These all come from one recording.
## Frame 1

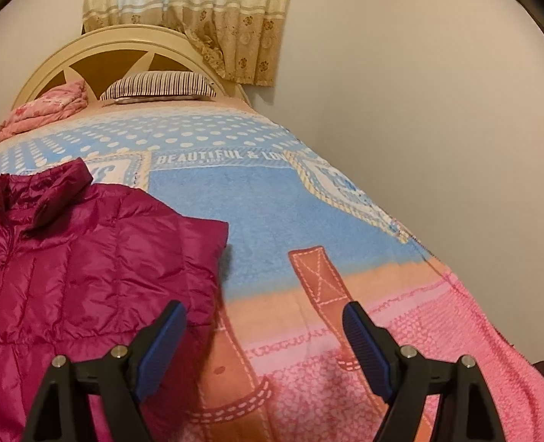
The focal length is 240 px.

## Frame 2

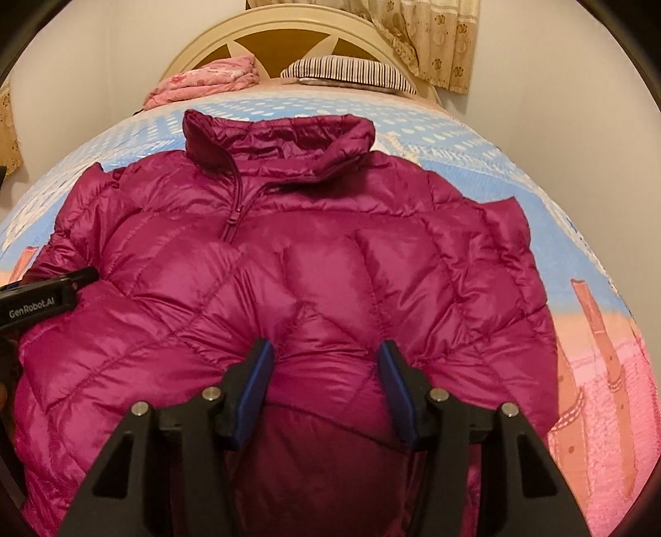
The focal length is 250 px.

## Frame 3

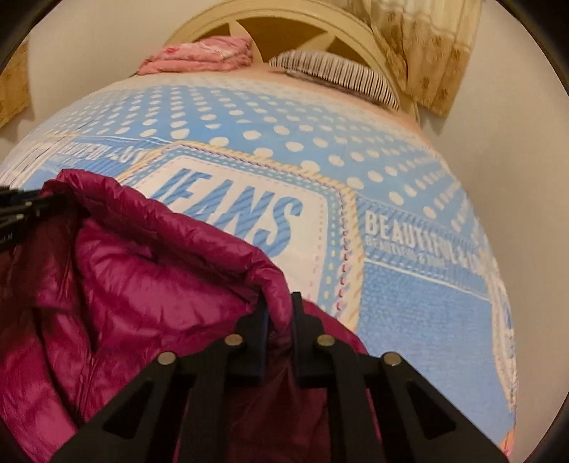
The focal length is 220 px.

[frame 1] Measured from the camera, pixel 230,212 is 291 mm away.
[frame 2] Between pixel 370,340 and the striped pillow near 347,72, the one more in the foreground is pixel 370,340.
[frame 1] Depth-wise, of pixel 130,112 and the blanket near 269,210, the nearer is the blanket near 269,210.
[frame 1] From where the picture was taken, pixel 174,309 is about 95 mm away.
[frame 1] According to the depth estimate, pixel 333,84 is 1440 mm from the camera.
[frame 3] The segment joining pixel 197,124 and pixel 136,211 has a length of 296 mm.
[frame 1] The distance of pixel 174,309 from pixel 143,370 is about 40 mm.
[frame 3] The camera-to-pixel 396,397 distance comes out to 45 mm.
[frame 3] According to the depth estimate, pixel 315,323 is 88 mm from the camera.
